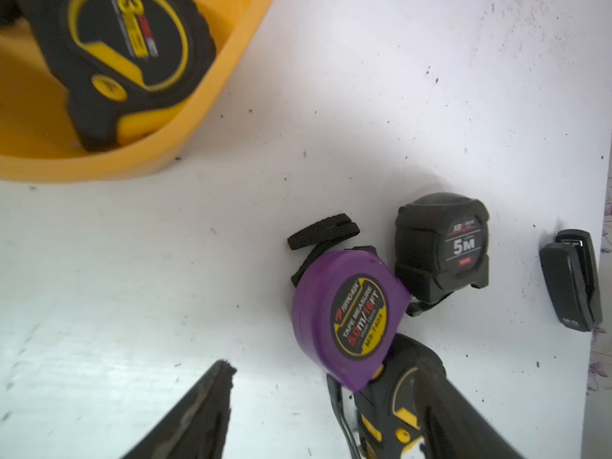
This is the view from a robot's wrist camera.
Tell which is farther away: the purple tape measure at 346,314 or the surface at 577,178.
The surface at 577,178
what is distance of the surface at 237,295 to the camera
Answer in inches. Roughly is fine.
About 6 in
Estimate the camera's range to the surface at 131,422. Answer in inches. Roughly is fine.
About 5 in
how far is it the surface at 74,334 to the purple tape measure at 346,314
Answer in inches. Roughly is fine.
About 5 in
